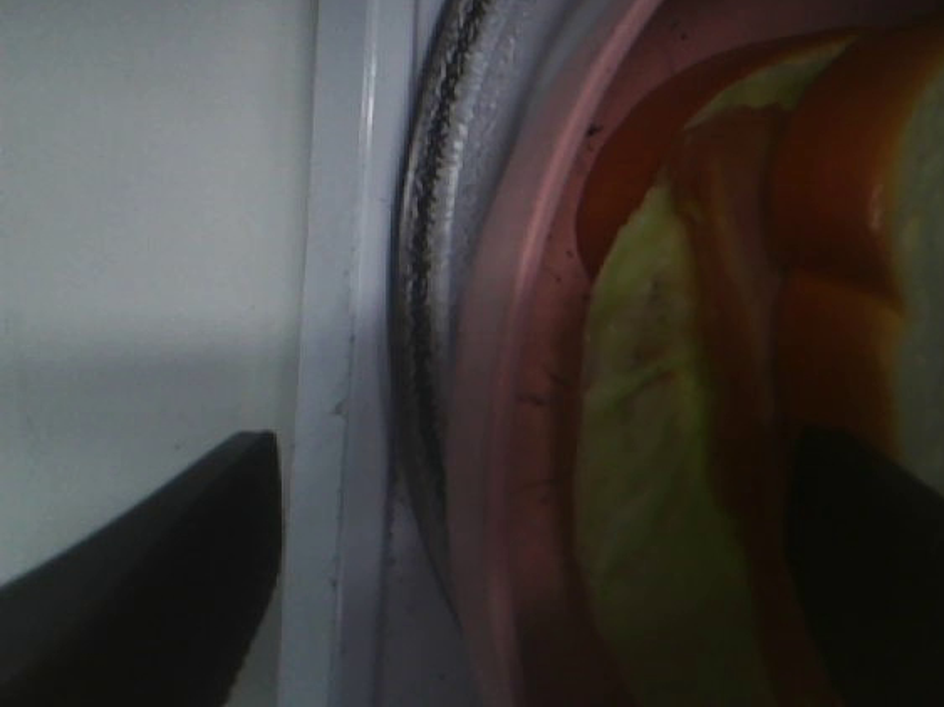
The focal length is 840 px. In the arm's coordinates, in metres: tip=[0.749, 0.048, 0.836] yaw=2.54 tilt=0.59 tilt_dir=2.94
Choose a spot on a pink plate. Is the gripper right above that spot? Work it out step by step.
Pink plate: at (513, 404)
Going straight down, the gripper lands at: (450, 435)
Gap right in the picture ≈ -0.007 m (measured in the arm's xy plane; from this camera angle, the point appears right of the landing spot)
Gap up in the picture ≈ 0.015 m
Picture right, in the arm's axes = (cos(yaw), sin(yaw)) = (cos(2.54), sin(2.54)) = (-0.824, 0.566)
Picture up, in the arm's axes = (-sin(yaw), cos(yaw)) = (-0.566, -0.824)
Move = gap right × picture right + gap up × picture up = -0.007 × (-0.824, 0.566) + 0.015 × (-0.566, -0.824) = (-0.003, -0.016) m
Goal = tip + move = (0.749, 0.048) + (-0.003, -0.016) = (0.746, 0.032) m
Distance to move = √((-0.003)² + (-0.016)²) = 0.016 m
Lined up (within 0.02 m)? 0.016 < 0.02, so yes
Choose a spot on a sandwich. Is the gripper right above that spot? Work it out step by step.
Sandwich: at (757, 290)
Going straight down, the gripper lands at: (450, 435)
Gap right in the picture ≈ 0.044 m
Gap up in the picture ≈ 0.026 m
Picture right, in the arm's axes = (cos(yaw), sin(yaw)) = (cos(2.54), sin(2.54)) = (-0.824, 0.566)
Picture up, in the arm's axes = (-sin(yaw), cos(yaw)) = (-0.566, -0.824)
Move = gap right × picture right + gap up × picture up = 0.044 × (-0.824, 0.566) + 0.026 × (-0.566, -0.824) = (-0.051, 0.003) m
Goal = tip + move = (0.749, 0.048) + (-0.051, 0.003) = (0.698, 0.051) m
Distance to move = √((-0.051)² + 0.003²) = 0.051 m
Lined up (within 0.02 m)? 0.051 ≥ 0.02, so no
